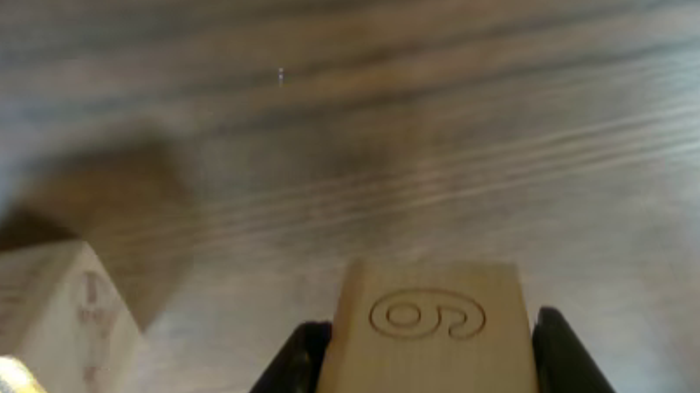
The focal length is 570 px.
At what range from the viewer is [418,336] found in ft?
0.280

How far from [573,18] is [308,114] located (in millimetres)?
53

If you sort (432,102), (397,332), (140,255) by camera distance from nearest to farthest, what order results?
(397,332), (432,102), (140,255)

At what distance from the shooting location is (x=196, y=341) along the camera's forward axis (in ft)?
0.475

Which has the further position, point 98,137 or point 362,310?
point 98,137

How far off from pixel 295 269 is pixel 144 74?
2.08 inches

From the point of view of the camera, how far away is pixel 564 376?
7.1 cm

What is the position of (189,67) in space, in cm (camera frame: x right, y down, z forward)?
(-2.9, -2.4, 10.6)

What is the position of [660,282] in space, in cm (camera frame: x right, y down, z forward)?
(7.7, 2.1, 13.5)

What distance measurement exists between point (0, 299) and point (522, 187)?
0.345 feet

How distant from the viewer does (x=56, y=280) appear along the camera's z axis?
119mm

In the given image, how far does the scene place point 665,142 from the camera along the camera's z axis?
0.370ft

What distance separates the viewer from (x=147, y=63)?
105 mm

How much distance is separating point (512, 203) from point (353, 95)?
4.3 centimetres

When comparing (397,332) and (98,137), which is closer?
(397,332)

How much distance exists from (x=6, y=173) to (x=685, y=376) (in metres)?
0.175

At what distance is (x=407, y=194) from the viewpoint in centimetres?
12.1

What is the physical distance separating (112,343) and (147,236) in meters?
0.025

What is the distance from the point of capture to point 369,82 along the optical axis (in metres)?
0.106

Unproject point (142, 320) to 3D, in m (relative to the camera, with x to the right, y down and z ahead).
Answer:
(-0.048, 0.028, 0.141)

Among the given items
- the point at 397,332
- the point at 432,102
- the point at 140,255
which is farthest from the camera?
the point at 140,255

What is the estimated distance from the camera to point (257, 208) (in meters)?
0.123
